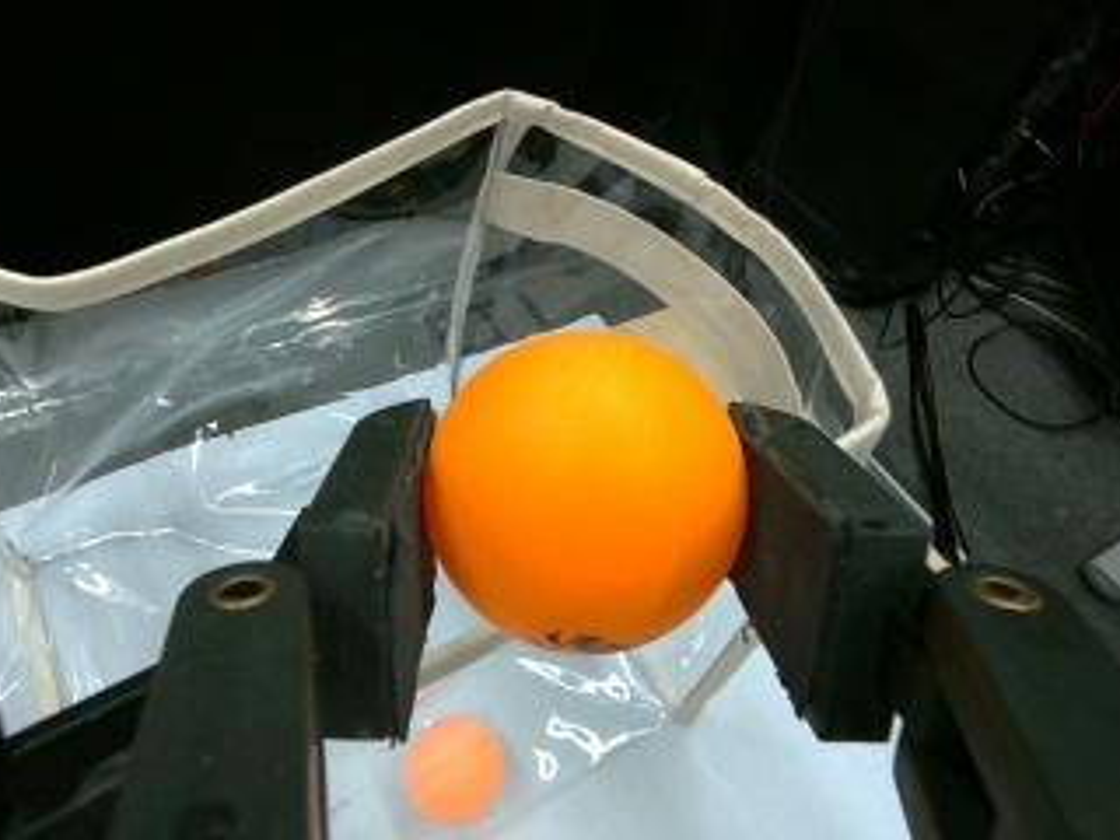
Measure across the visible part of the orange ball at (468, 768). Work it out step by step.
Actual span ~ 4.0 cm
Endpoints: (407, 768), (502, 768)
Apparent span = 502 - 407 = 95 px
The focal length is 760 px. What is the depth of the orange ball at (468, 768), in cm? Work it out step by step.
Distance from the camera = focal length * actual span / apparent span = 760 * 4.0 / 95 = 32.0 cm
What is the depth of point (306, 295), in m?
0.296
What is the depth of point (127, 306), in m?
0.247
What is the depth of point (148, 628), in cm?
34.4
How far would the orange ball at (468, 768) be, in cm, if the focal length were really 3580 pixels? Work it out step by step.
Distance from the camera = focal length * actual span / apparent span = 3580 * 4.0 / 95 = 150.7 cm
